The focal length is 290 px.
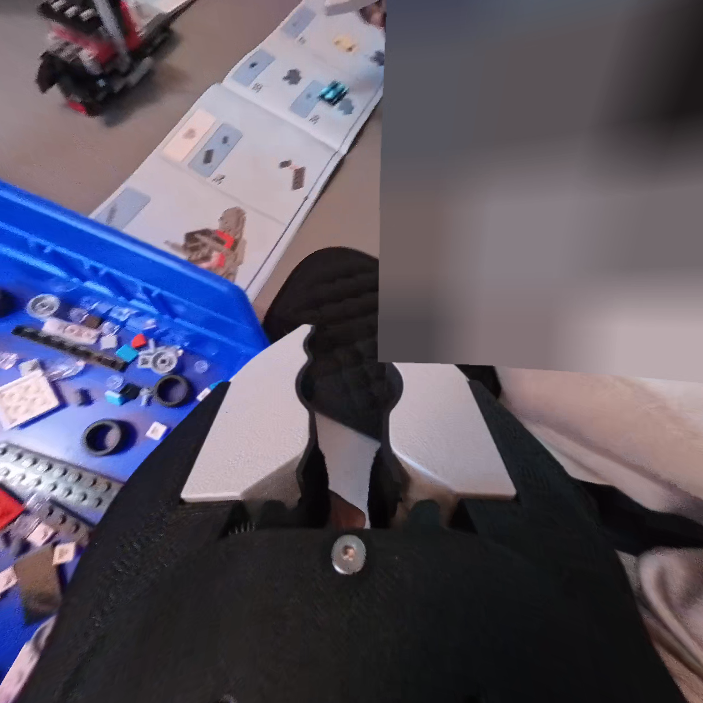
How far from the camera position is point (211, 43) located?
27.8cm

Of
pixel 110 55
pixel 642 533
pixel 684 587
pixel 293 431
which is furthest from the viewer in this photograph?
pixel 642 533

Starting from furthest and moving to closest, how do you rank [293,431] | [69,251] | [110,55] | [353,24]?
[353,24], [110,55], [69,251], [293,431]

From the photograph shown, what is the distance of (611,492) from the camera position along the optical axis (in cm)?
31.0

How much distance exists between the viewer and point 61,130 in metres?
0.223

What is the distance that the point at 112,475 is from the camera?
168 mm

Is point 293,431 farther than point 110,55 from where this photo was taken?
No

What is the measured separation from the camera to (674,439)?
150mm

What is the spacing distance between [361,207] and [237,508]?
0.262m

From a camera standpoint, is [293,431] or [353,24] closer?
[293,431]

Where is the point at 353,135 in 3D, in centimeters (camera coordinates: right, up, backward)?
(0.2, 20.7, -28.2)

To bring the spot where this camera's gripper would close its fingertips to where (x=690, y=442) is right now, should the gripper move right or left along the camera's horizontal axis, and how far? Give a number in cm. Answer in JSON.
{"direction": "right", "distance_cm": 16.7}

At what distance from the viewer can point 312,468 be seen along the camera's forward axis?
0.238ft

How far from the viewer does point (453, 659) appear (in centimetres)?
3.9

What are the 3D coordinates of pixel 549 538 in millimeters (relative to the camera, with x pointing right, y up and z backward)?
(37, -35, -55)

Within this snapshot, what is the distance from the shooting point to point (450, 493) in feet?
0.205

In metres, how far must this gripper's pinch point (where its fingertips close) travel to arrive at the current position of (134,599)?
0.114

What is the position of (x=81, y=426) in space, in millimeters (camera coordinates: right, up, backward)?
(-157, -44, -171)

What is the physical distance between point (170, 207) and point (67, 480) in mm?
192

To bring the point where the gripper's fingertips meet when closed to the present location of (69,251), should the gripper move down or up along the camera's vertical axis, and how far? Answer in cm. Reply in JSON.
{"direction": "up", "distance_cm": 3.4}

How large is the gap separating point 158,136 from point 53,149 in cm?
7.2

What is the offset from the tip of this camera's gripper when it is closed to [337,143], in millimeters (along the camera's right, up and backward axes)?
(-12, 185, -132)

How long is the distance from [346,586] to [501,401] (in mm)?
227

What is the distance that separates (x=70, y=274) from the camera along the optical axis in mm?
153

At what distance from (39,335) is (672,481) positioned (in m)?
0.367

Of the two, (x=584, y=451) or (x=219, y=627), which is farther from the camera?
(x=584, y=451)

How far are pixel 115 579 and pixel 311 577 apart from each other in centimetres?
3.4
